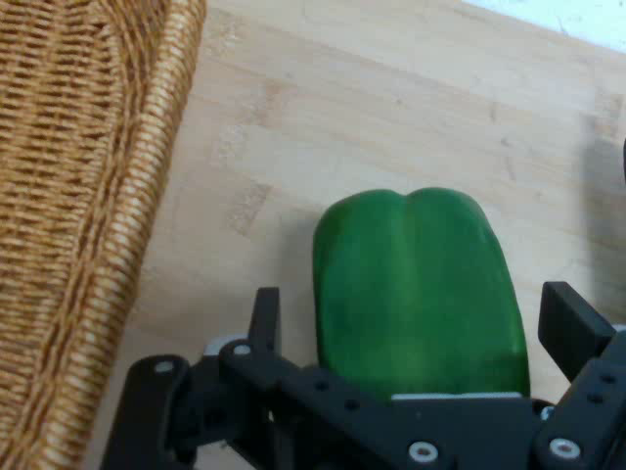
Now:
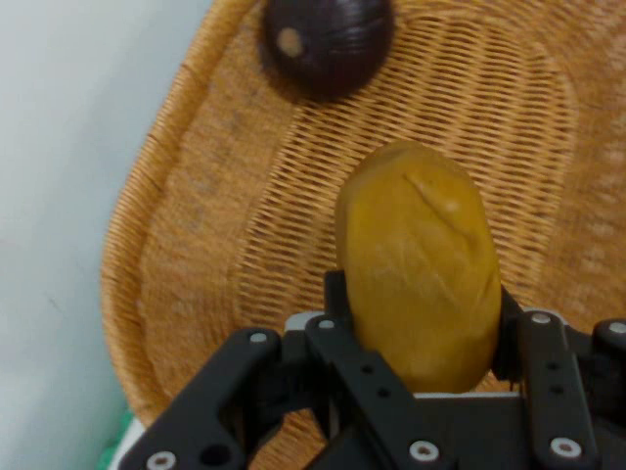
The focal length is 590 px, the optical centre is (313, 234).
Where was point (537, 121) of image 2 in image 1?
[71, 95]
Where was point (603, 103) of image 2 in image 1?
[149, 66]
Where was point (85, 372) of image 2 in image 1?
out of view
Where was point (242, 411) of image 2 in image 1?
on the gripper
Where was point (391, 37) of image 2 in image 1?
out of view
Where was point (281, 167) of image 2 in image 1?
out of view
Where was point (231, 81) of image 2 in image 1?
out of view
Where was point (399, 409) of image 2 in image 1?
on the gripper
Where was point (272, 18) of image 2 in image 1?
out of view
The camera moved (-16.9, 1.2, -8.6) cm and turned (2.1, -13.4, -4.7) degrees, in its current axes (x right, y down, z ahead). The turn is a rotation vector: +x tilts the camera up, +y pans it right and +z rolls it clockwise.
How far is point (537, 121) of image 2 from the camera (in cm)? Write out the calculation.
In image 1: (71, 95)
Lens distortion: small
Corrected for the turn = (71, 95) rotated by (-2.1, 13.4, 4.7) degrees = (232, 113)
Parallax in x = 232 − 537 = -305 px
Pixels from centre = 232 − 313 = -81 px
Depth = (focal length × move right − pixels from centre × move ahead) ÷ parallax = (590 × (-16.9) − (-81) × (-8.6)) ÷ (-305) = (-9971 − 696.6) ÷ (-305) = -10667.6 ÷ (-305) = 35.0 cm
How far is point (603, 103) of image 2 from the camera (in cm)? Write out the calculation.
In image 1: (149, 66)
Lens distortion: small
Corrected for the turn = (149, 66) rotated by (-2.1, 13.4, 4.7) degrees = (304, 88)
Parallax in x = 304 − 603 = -299 px
Pixels from centre = 304 − 313 = -9 px
Depth = (focal length × move right − pixels from centre × move ahead) ÷ parallax = (590 × (-16.9) − (-9) × (-8.6)) ÷ (-299) = (-9971 − 77.4) ÷ (-299) = -10048.4 ÷ (-299) = 33.6 cm
